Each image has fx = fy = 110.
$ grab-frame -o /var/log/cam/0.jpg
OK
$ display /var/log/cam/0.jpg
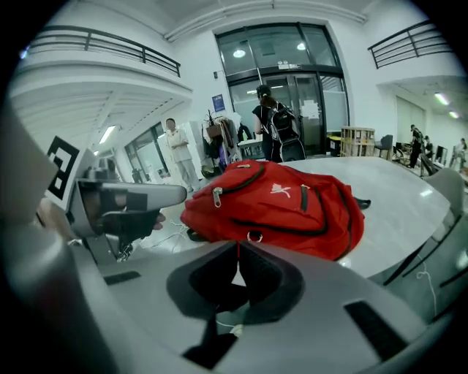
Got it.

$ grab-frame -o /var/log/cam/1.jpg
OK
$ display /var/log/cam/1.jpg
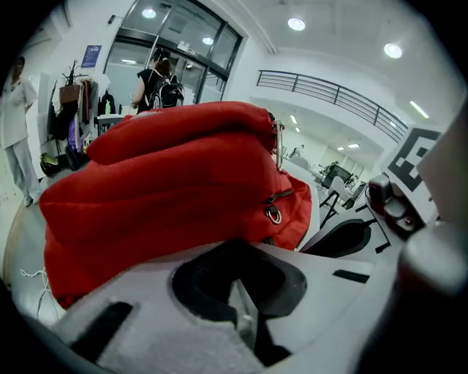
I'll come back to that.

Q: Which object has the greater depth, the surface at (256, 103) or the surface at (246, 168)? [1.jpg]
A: The surface at (256, 103)
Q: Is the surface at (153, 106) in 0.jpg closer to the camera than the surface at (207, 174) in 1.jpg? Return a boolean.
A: False
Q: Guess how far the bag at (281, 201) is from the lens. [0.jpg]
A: ~0.23m
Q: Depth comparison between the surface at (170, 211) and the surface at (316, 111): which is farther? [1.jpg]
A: The surface at (316, 111)
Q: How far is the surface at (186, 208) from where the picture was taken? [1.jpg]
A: ~0.09m
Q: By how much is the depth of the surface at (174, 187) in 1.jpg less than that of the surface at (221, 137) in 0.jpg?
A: 2.50m
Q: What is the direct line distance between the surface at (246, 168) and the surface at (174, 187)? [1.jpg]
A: ~0.06m
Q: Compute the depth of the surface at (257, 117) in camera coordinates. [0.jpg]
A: ~1.24m
